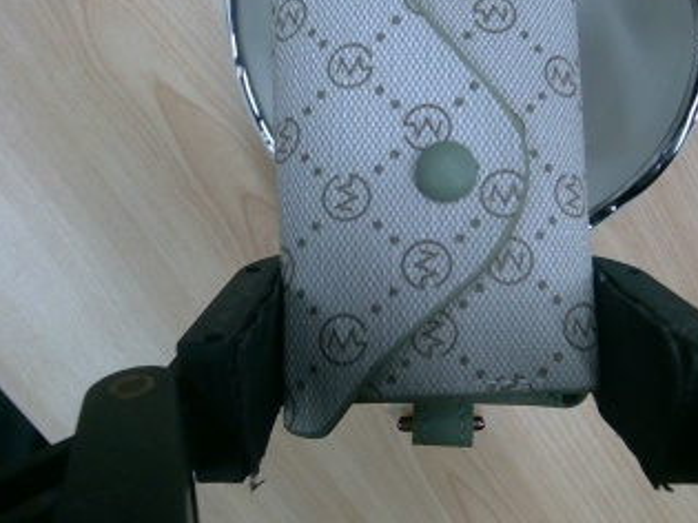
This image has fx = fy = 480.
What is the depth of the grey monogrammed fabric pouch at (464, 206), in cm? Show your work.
Real size ≈ 5.4 cm
Edge pixels: (282, 214), (583, 201)
Size in pixels = √((583 − 282)² + (214 − 201)²) = 301 px
Distance from the camera = focal length × real size / size in pixels = 480 × 5.4 / 301 = 8.6 cm
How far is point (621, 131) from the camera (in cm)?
13.5
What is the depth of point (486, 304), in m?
0.083
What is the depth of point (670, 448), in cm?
7.0
